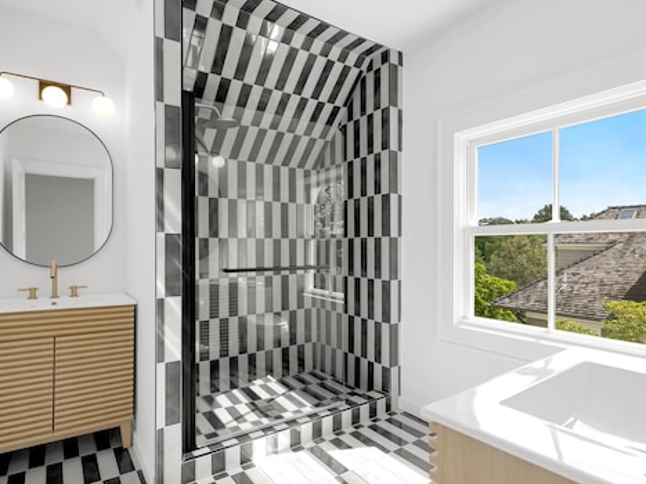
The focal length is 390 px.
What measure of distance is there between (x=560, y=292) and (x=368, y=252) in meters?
1.25

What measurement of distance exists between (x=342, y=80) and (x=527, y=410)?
101 inches

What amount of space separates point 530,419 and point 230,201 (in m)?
1.97

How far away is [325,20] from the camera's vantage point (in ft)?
7.99

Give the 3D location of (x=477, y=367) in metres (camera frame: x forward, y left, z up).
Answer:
(2.24, -0.89, -0.72)

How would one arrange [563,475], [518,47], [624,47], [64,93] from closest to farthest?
[563,475], [624,47], [518,47], [64,93]

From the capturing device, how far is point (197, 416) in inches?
82.3

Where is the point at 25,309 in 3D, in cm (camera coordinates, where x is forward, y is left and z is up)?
(202, 154, -35)

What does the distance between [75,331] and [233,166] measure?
4.15 feet

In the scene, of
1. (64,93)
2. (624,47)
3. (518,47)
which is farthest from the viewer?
(64,93)

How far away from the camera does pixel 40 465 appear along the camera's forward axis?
205cm

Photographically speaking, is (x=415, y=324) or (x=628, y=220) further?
(x=415, y=324)

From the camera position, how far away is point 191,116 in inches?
82.6

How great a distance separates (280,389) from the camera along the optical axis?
104 inches

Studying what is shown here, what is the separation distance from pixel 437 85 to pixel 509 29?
500mm

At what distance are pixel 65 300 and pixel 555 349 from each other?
271cm

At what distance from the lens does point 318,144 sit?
2923 millimetres

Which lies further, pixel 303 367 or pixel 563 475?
pixel 303 367

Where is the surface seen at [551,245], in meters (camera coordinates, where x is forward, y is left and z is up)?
(2.06, -1.20, -0.02)

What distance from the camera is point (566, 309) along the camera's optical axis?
2.01m

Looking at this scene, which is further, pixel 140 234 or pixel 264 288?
pixel 264 288

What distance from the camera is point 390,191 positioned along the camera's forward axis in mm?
2733

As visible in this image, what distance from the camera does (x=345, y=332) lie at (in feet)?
9.85
